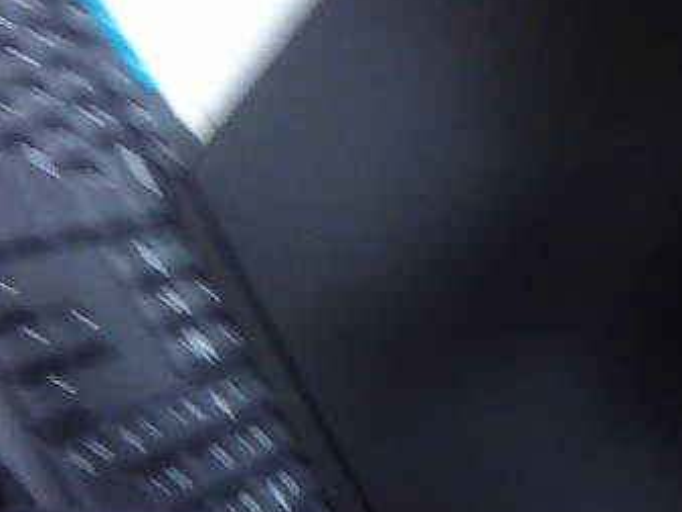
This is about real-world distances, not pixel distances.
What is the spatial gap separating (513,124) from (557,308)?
0.044m

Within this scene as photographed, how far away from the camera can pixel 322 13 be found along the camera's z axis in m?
0.243

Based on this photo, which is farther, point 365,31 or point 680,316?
point 365,31

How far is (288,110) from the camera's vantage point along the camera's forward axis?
25.8cm

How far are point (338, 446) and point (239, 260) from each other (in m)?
0.064

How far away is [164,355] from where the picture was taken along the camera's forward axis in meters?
0.337

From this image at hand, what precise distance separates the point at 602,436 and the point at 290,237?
10.6 cm

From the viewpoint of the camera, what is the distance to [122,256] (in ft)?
1.157

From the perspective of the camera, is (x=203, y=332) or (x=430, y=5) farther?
(x=203, y=332)

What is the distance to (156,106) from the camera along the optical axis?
0.412m

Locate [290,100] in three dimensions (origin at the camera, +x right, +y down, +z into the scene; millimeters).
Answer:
(-14, -42, 256)

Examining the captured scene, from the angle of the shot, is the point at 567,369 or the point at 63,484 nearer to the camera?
the point at 567,369

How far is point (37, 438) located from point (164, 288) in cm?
8.0

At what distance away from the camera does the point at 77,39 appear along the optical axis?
40.5 centimetres

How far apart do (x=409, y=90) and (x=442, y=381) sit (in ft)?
0.244

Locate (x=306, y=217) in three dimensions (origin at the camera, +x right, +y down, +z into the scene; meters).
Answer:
(-0.009, -0.011, 0.260)

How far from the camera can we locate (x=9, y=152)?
13.80 inches

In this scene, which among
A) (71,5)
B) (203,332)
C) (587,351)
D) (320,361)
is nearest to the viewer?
(587,351)

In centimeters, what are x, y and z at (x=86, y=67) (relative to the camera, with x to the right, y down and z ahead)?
(-10.4, -7.7, 39.8)

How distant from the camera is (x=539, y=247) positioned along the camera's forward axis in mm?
210

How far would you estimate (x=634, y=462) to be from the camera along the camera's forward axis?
20.2cm

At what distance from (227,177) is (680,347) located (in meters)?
0.145

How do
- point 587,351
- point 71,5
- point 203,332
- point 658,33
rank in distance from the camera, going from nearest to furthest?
point 658,33 → point 587,351 → point 203,332 → point 71,5
